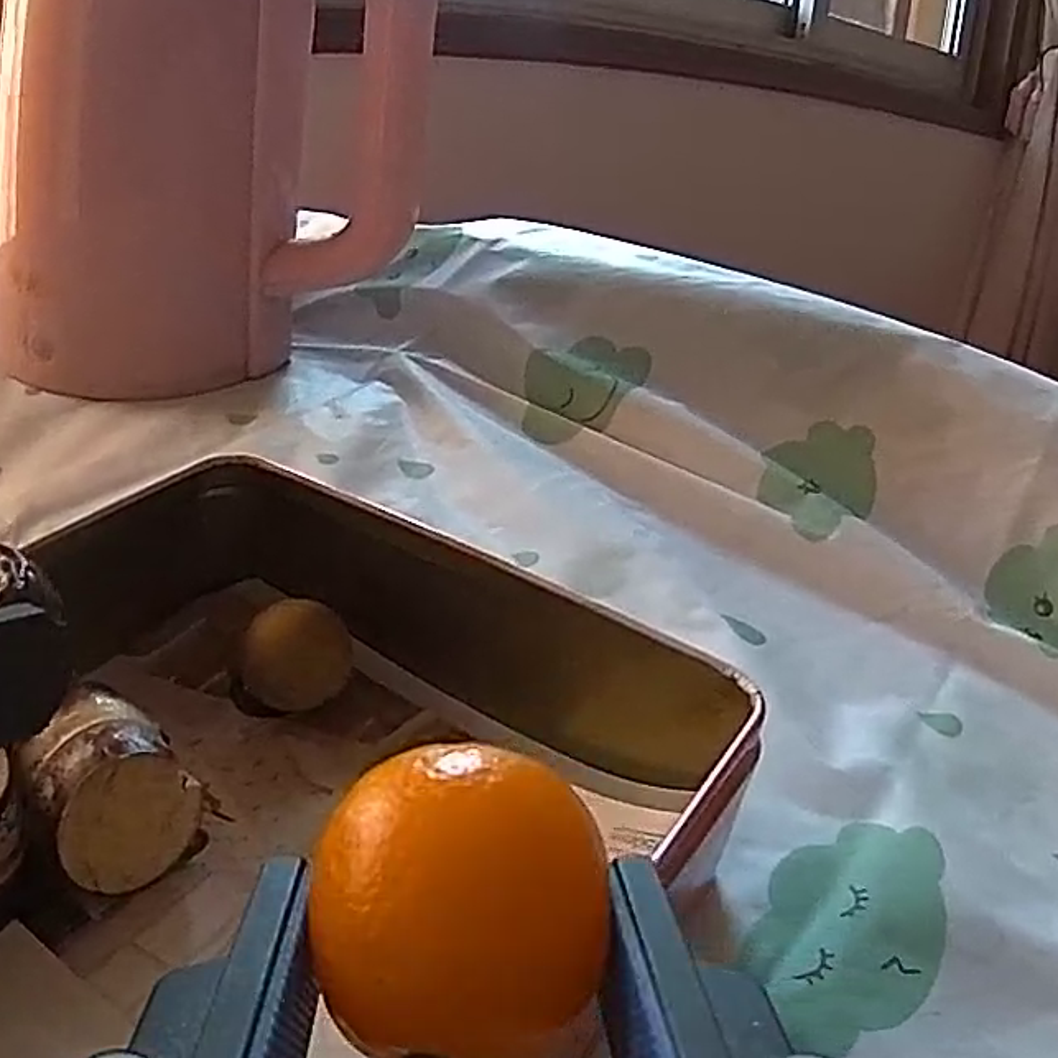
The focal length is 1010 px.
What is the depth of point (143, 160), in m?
0.34
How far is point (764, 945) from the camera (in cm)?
19.4
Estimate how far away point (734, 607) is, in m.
0.29
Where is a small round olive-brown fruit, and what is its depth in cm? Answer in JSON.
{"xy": [295, 654], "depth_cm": 22.8}
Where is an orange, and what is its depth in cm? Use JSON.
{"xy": [459, 905], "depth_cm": 10.0}
